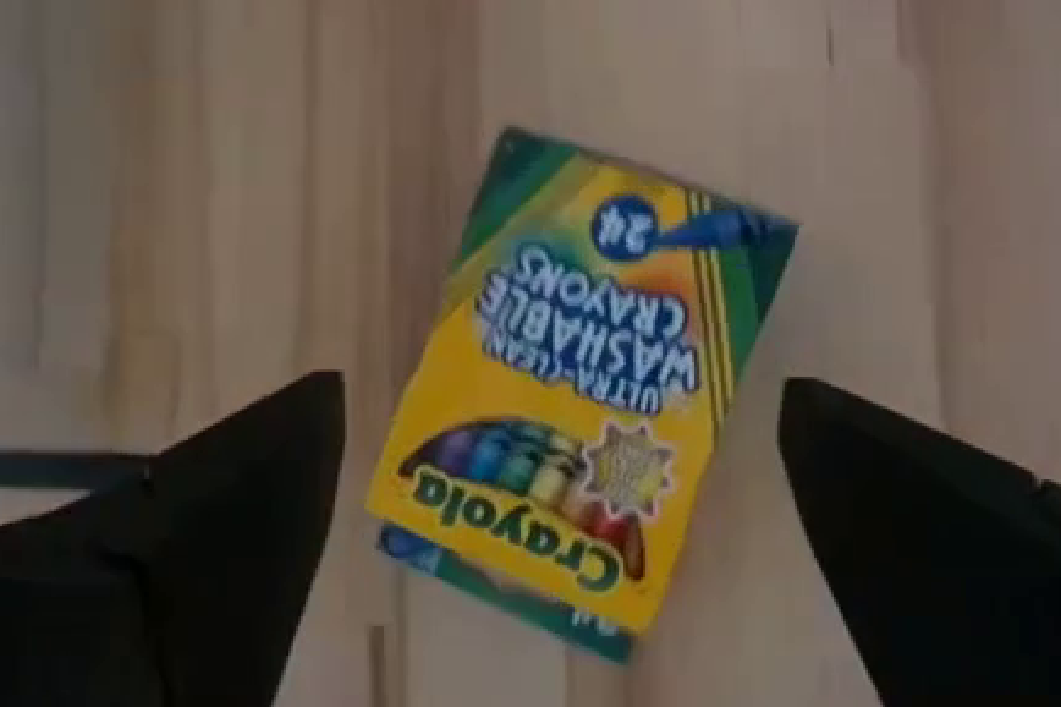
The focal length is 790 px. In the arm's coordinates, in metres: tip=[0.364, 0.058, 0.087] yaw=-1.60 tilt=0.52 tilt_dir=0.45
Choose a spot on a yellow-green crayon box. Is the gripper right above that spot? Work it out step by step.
Yellow-green crayon box: pixel (587, 385)
Spot straight below the gripper: (632, 400)
Offset right in the picture ~ -0.010 m
Offset up in the picture ~ 0.004 m
Picture right, in the arm's axes = (cos(yaw), sin(yaw)) = (cos(-1.60), sin(-1.60)) = (-0.029, -1.000)
Picture up, in the arm's axes = (-sin(yaw), cos(yaw)) = (1.000, -0.029)
Move = offset right * picture right + offset up * picture up = -0.010 * (-0.029, -1.000) + 0.004 * (1.000, -0.029) = (0.004, 0.010) m
Goal = tip + move = (0.364, 0.058) + (0.004, 0.010) = (0.368, 0.068) m
Distance to move = sqrt(0.004**2 + 0.010**2) = 0.011 m
Lined up (within 0.02 m)? 0.011 < 0.02, so yes
